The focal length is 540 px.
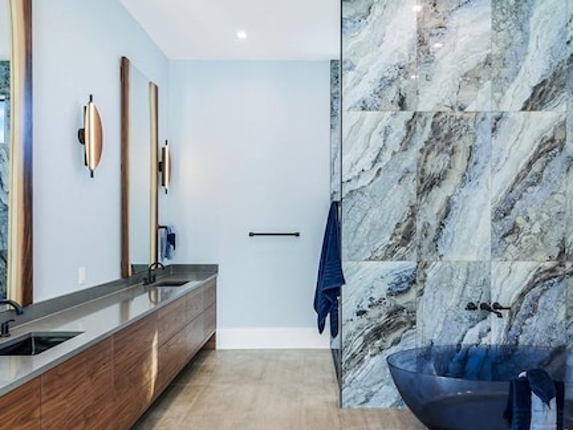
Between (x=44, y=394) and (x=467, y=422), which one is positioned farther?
(x=467, y=422)

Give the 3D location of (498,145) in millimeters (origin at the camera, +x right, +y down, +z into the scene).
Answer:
(1509, -496, 3806)

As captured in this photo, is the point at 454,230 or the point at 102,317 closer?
the point at 102,317

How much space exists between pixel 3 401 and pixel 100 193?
2270 mm

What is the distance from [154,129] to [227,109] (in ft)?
3.03

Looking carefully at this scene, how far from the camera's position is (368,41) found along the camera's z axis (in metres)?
3.88

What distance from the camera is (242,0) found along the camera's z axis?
13.7 ft

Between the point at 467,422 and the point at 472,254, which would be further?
the point at 472,254

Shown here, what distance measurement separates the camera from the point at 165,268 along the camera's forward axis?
5531mm

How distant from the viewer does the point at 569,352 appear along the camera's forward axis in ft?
11.4

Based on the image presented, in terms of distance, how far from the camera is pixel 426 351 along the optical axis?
359 cm

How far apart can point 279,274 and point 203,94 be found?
206cm

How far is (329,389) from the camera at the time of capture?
423 cm

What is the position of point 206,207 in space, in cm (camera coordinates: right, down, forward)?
(-85, -8, 577)

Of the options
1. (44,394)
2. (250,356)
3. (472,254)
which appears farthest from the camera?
(250,356)

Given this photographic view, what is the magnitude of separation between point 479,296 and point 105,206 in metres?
2.75

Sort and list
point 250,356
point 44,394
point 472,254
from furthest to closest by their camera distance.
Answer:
point 250,356
point 472,254
point 44,394

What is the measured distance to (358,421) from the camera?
11.6 feet

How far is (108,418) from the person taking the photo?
263 centimetres

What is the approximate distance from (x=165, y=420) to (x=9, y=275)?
1499 millimetres

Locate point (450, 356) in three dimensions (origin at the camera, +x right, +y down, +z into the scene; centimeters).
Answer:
(112, 97, 363)

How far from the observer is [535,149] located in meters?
3.79

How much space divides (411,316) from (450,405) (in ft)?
3.05
